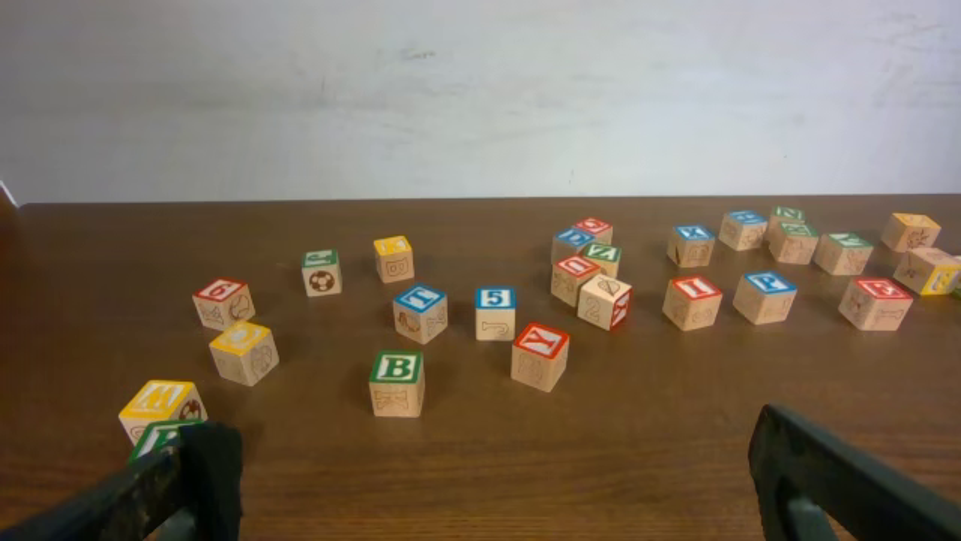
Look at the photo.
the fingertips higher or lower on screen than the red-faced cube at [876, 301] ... lower
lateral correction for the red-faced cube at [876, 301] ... right
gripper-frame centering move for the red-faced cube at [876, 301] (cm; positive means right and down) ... (30.6, 11.3)
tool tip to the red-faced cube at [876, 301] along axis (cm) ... 25.6
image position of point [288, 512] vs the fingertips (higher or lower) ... lower
